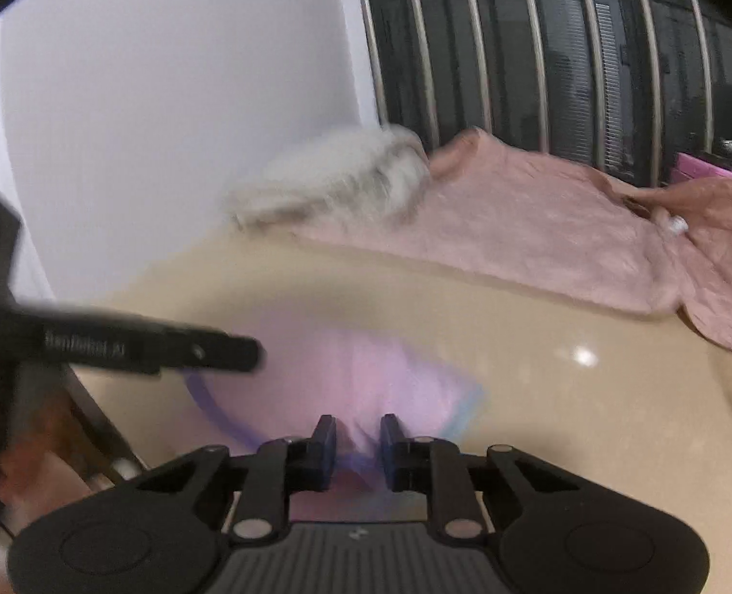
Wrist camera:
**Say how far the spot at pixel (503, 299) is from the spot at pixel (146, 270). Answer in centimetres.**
56.3 centimetres.

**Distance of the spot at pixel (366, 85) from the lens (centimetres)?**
86.1 centimetres.

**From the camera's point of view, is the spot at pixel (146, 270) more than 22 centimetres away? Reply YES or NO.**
YES.

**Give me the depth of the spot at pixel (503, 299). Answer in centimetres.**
36.8 centimetres.

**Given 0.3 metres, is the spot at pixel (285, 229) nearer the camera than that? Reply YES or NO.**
NO.

